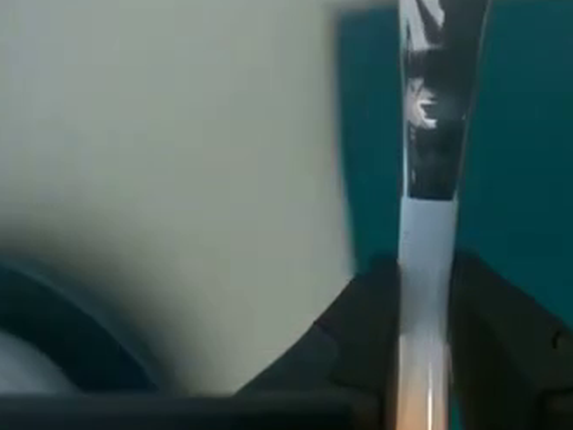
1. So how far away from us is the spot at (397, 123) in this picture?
20.3 centimetres
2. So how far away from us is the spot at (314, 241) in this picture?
23.3 centimetres
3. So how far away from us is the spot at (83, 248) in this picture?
26.5 centimetres
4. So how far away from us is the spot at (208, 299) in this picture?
25.9 centimetres
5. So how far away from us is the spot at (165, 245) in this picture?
25.3 centimetres
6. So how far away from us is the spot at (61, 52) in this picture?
23.0 centimetres
